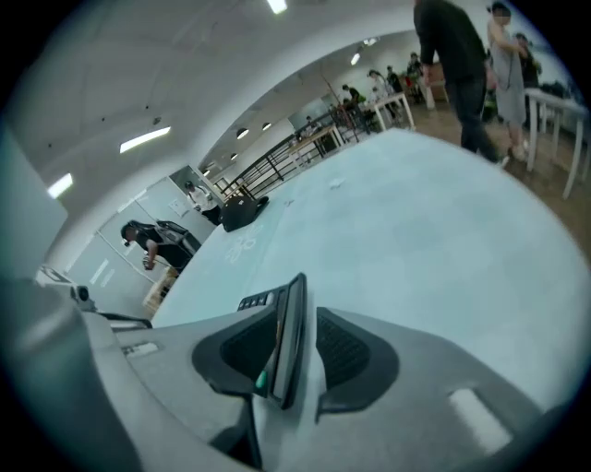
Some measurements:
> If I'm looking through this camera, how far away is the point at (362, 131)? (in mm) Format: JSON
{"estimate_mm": 2886}
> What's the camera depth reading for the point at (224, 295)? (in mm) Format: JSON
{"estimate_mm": 271}
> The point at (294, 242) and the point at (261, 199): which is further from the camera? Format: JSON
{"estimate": "point at (261, 199)"}
